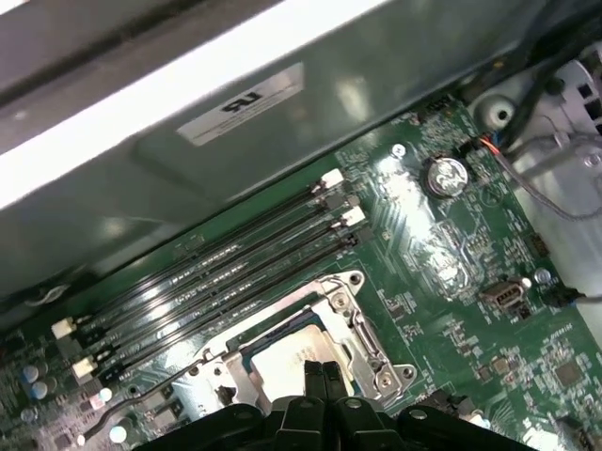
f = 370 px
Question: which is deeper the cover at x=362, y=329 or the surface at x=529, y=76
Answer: The surface at x=529, y=76, it's more distant.

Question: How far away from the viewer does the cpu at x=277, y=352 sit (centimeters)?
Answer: I'd say 18.2 centimeters.

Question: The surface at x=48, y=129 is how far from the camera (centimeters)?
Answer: It's roughly 4.2 centimeters from the lens.

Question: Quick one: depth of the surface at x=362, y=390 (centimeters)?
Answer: Its depth is about 18.3 centimeters.

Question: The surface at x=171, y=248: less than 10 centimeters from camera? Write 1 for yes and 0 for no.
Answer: 0

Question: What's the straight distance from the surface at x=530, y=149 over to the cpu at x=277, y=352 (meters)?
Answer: About 0.183 meters apart.

